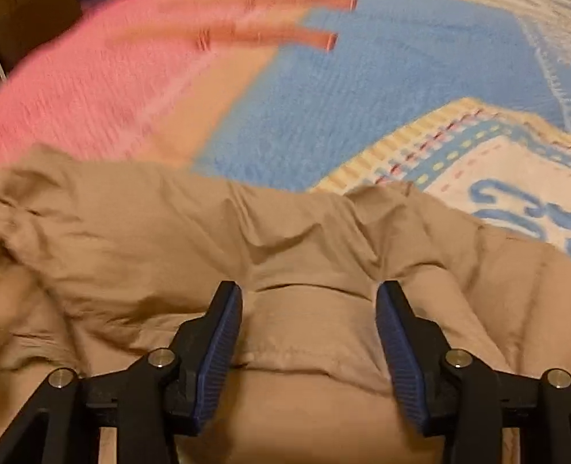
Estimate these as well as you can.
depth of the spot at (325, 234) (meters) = 0.14
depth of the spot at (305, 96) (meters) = 0.24
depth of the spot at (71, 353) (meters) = 0.14
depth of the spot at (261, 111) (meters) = 0.23
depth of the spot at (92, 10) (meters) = 1.24
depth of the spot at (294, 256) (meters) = 0.14
